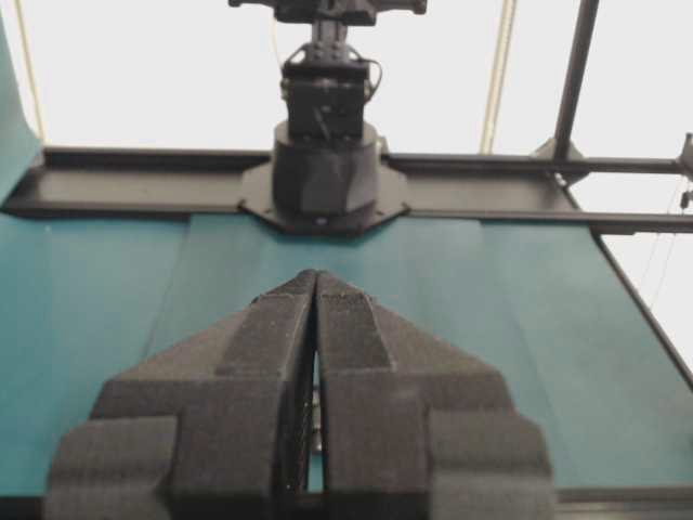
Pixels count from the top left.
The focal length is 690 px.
What's the distance to pixel (541, 267) from the camera position?
[1] 35.5 cm
[2] 66.5 cm
[3] 124.4 cm
[2] 66.5 cm
Of the two, pixel (229, 299) and pixel (603, 405), which one is farther back?
[1] pixel (603, 405)
[2] pixel (229, 299)
[2] pixel (229, 299)
From this vantage point, how far off is pixel (560, 398)?
[1] 50.5 cm
[2] 22.3 cm
[3] 33.6 cm
[4] 14.8 cm
[1] 50.5 cm
Tell me the distance from the viewpoint to pixel (495, 286).
[1] 102.6 cm
[2] 166.3 cm
[3] 39.1 cm
[4] 63.3 cm
[4] 63.3 cm
